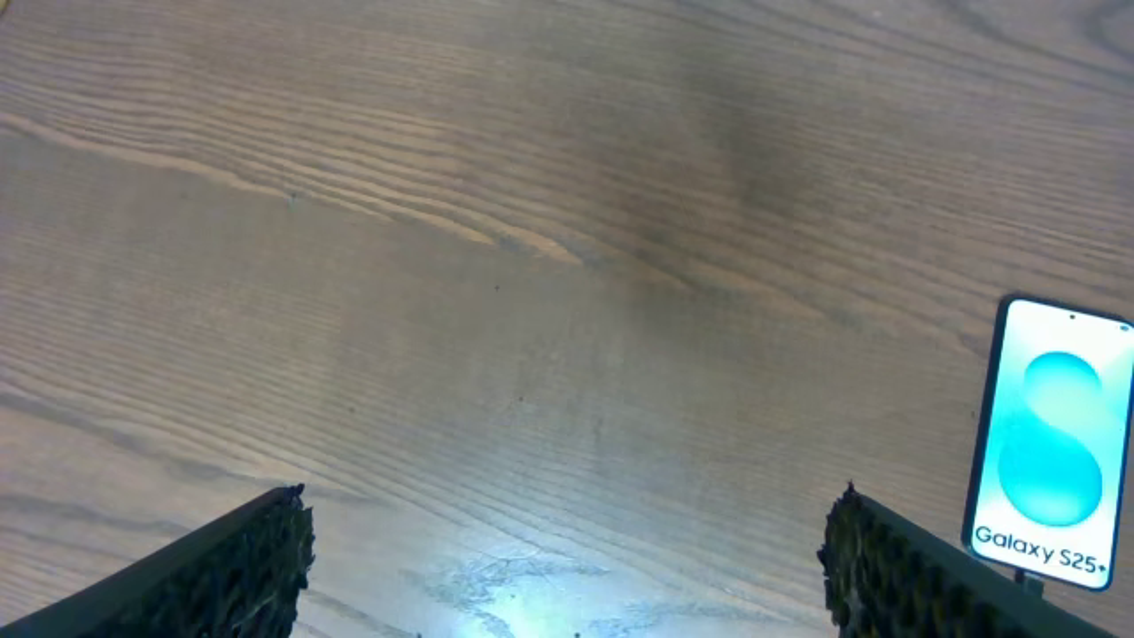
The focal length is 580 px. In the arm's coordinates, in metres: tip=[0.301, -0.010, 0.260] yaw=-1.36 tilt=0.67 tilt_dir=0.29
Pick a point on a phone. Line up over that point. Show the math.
Phone: pixel (1053, 435)
Going straight down, the gripper lands at: (593, 465)
Gap right in the image ~ 0.269 m
Gap up in the image ~ 0.021 m
Image right, in the arm's axes = (cos(yaw), sin(yaw)) = (cos(-1.36), sin(-1.36)) = (0.209, -0.978)
Image up, in the arm's axes = (-sin(yaw), cos(yaw)) = (0.978, 0.209)
Move = gap right * image right + gap up * image up = 0.269 * (0.209, -0.978) + 0.021 * (0.978, 0.209) = (0.077, -0.259) m
New position = tip + move = (0.301, -0.010) + (0.077, -0.259) = (0.378, -0.269) m
Distance to move = sqrt(0.077**2 + (-0.259)**2) = 0.270 m
Lined up before the move (within 0.02 m)? 0.270 >= 0.02, so no
